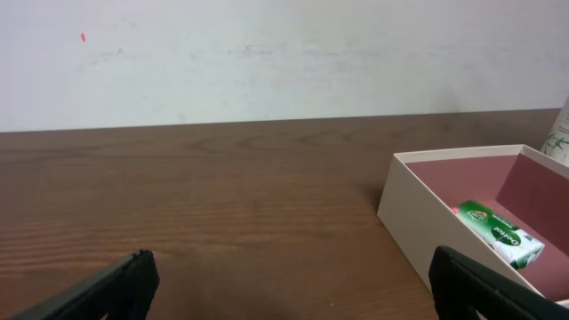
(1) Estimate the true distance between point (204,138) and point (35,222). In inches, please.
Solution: ~10.6 inches
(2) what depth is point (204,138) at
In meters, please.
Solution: ~0.530 meters
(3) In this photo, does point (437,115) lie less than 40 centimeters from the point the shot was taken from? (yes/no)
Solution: No
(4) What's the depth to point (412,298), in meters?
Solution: ~0.276 meters
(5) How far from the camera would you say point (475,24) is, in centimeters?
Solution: ~58.0 centimeters
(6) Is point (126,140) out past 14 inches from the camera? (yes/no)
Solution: Yes
